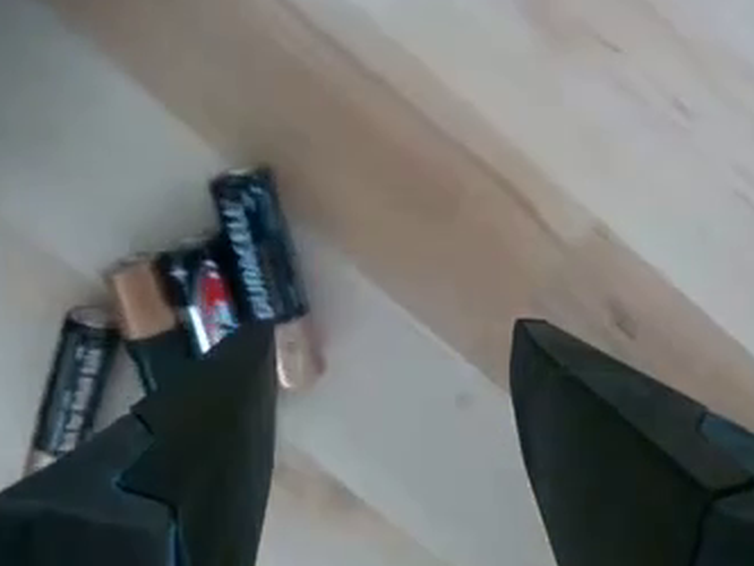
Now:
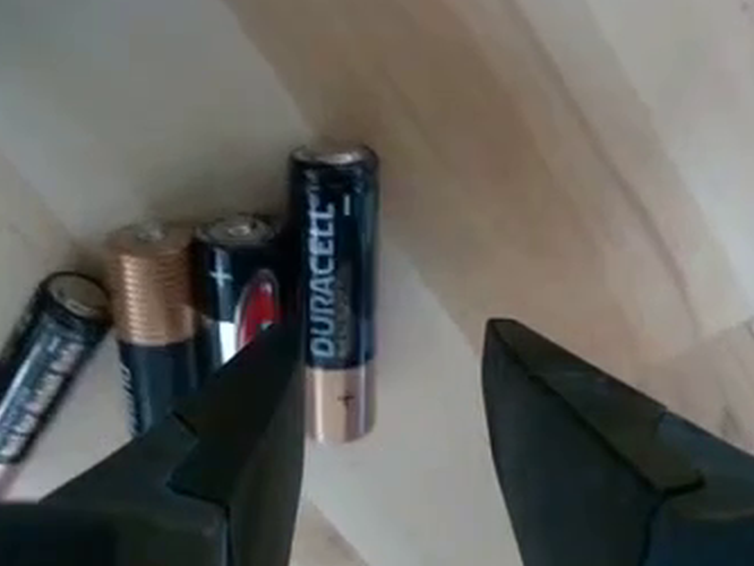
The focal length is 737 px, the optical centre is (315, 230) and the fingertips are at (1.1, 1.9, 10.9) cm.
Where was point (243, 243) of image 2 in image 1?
[191, 248]
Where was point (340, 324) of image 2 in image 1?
[271, 290]
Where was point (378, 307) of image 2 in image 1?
[301, 273]
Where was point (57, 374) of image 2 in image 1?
[88, 376]
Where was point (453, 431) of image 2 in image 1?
[393, 361]
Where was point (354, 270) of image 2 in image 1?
[269, 247]
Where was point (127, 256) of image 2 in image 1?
[116, 277]
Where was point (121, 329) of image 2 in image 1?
[124, 331]
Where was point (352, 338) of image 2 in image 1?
[283, 299]
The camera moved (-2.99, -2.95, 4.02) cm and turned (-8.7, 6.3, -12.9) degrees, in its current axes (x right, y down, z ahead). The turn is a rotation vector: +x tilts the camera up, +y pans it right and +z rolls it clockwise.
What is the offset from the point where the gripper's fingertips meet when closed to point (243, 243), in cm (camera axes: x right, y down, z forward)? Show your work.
Match in image 1: (191, 248)
Lens distortion: small
Corrected for the turn = (191, 248) rotated by (8.7, -6.3, 12.9) degrees = (116, 97)
Parallax in y = 97 - 243 = -146 px
Pixels from centre = 97 - 230 = -133 px
Depth = (focal length · move down - pixels from centre · move ahead) / parallax = (737 · (-2.95) - (-133) · 4.02) / (-146) = (-2174.15 - (-534.66)) / (-146) = -1639.49 / (-146) = 11.2 cm
Right of the camera = (x - centre x) · depth / focal length = (243 - 315) · 11.2 / 737 = -1.1 cm
Down from the camera = (y - centre y) · depth / focal length = (243 - 230) · 11.2 / 737 = 0.2 cm
Offset = (right, down, depth) - fingertips = (-1.1, 0.2, 11.2) - (1.1, 1.9, 10.9) = (-2.2, -1.7, 0.3) cm
Between the fingers? maybe
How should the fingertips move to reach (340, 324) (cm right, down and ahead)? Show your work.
Match in image 1: (271, 290)
Lens distortion: small
Corrected for the turn = (271, 290) rotated by (8.7, -6.3, 12.9) degrees = (189, 158)
Parallax in y = 158 - 324 = -166 px
Pixels from centre = 158 - 230 = -72 px
Depth = (focal length · move down - pixels from centre · move ahead) / parallax = (737 · (-2.95) - (-72) · 4.02) / (-166) = (-2174.15 - (-289.44)) / (-166) = -1884.71 / (-166) = 11.4 cm
Right of the camera = (x - centre x) · depth / focal length = (340 - 315) · 11.4 / 737 = 0.4 cm
Down from the camera = (y - centre y) · depth / focal length = (324 - 230) · 11.4 / 737 = 1.5 cm
Offset = (right, down, depth) - fingertips = (0.4, 1.5, 11.4) - (1.1, 1.9, 10.9) = (-0.7, -0.4, 0.5) cm
Between the fingers? maybe
